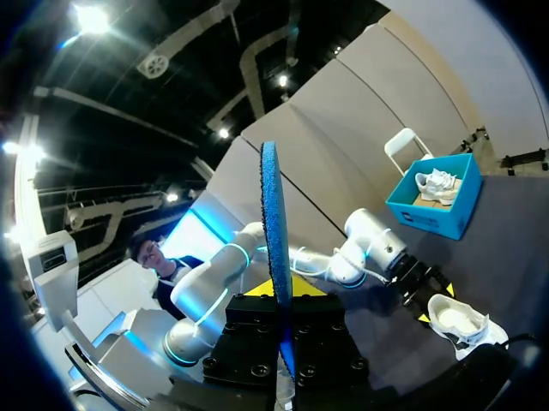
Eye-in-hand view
| point <156, 124> depth (from camera) (metres) | 3.3 |
| point <162, 89> → point <163, 120> length (metres) | 0.9 |
| point <172, 179> → point <228, 104> length (metres) | 3.2 |
| range to point <346, 103> (metres) | 1.7 |
| how much farther point <163, 120> is than point <162, 89> (metres) | 0.7 |
